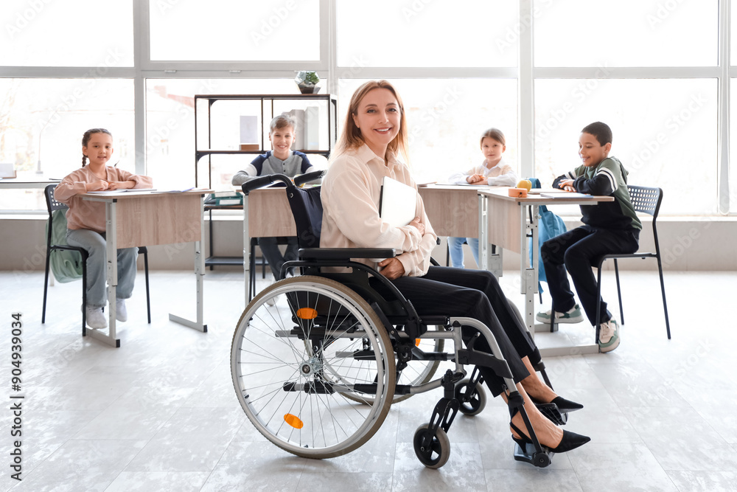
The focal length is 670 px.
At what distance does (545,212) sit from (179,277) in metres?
2.72

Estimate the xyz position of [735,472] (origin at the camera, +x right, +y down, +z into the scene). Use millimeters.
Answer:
(946, 583, 1735)

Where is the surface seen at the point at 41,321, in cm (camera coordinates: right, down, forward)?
(-169, 39, 349)

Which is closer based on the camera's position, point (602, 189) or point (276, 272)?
point (602, 189)

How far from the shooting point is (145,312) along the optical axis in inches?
148

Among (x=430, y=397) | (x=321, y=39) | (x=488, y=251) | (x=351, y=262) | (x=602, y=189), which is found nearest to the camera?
(x=351, y=262)

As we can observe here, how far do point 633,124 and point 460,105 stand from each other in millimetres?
1347

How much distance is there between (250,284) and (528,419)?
215 centimetres

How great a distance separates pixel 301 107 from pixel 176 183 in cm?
120

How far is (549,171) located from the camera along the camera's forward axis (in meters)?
5.35

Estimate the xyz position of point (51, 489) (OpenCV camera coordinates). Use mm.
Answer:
(-788, 604, 1673)

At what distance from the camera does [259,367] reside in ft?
9.01

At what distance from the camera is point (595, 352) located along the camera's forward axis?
2908 millimetres

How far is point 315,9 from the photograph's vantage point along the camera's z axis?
5312mm

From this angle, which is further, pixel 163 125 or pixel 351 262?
pixel 163 125

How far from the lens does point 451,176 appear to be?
4.21 meters

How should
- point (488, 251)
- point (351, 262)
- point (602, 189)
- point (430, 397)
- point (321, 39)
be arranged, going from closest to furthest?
point (351, 262) < point (430, 397) < point (602, 189) < point (488, 251) < point (321, 39)

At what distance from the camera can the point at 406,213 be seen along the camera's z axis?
2012 millimetres

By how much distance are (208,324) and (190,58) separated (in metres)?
2.74

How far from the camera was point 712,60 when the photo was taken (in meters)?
5.21

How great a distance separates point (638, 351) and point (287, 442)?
5.73 ft

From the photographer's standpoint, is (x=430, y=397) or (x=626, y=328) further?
(x=626, y=328)

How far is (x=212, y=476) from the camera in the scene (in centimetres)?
175
